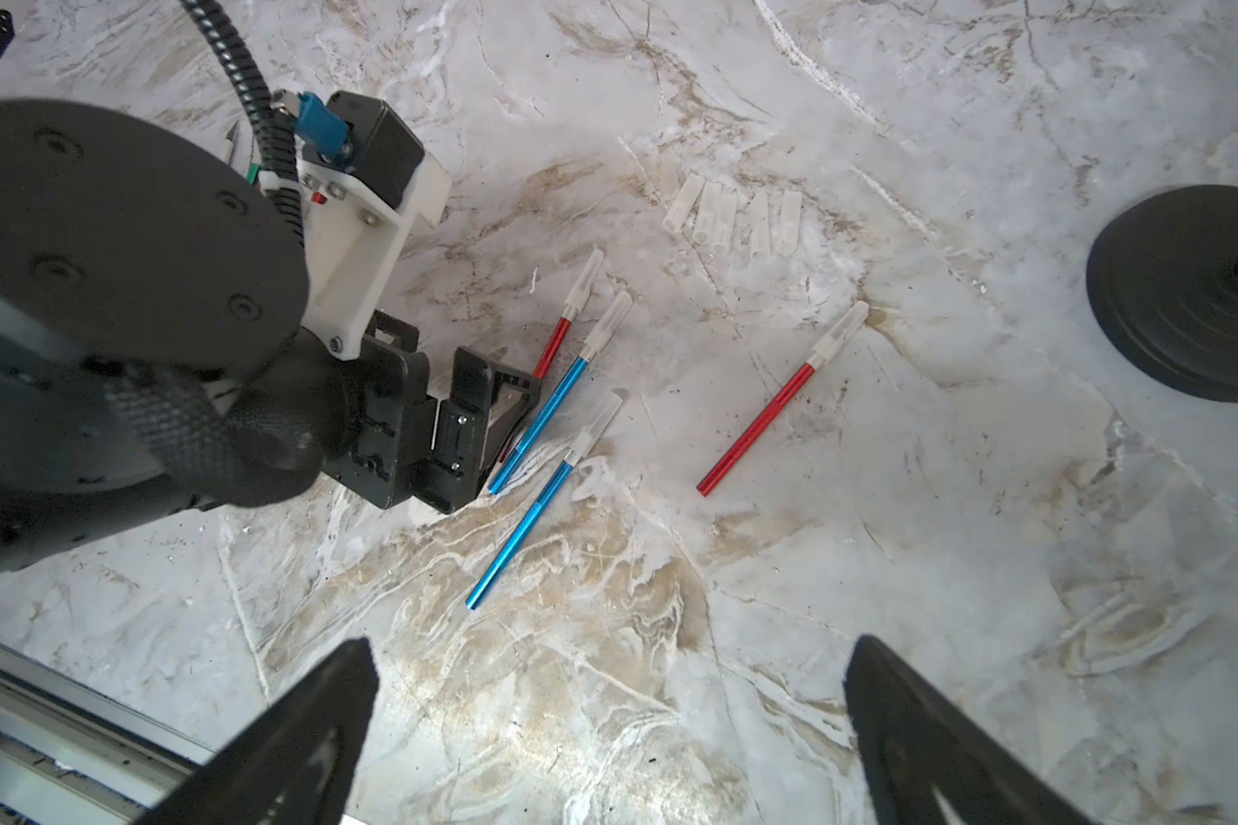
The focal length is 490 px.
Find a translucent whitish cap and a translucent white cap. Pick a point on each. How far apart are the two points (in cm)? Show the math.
Translucent whitish cap: pixel (590, 432), depth ≈ 29.2 cm
Translucent white cap: pixel (850, 321), depth ≈ 28.7 cm
Offset across the image ≈ 16.6 cm
Depth offset = 29.2 - 28.7 = 0.5 cm
Total distance = √(offset across the image² + depth offset²) = √(16.6² + 0.5²) = 16.6 cm
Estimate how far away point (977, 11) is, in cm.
33.5
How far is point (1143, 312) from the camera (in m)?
0.257
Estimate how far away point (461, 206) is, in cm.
35.5
